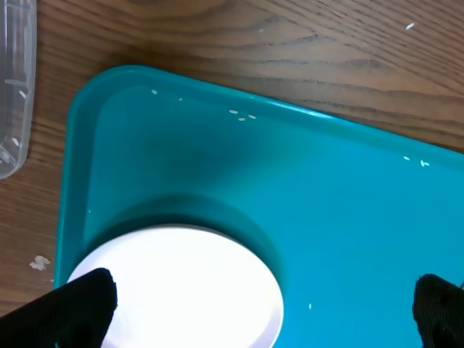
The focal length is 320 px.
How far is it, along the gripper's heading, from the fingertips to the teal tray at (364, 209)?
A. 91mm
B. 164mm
B

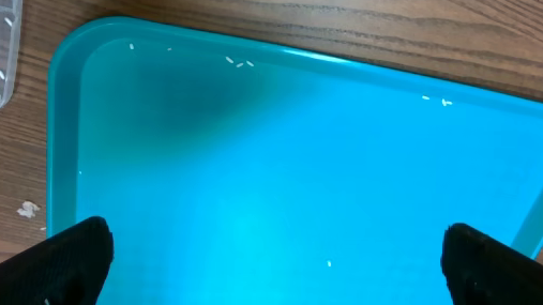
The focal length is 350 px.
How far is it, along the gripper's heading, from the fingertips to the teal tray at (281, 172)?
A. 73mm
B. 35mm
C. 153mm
C

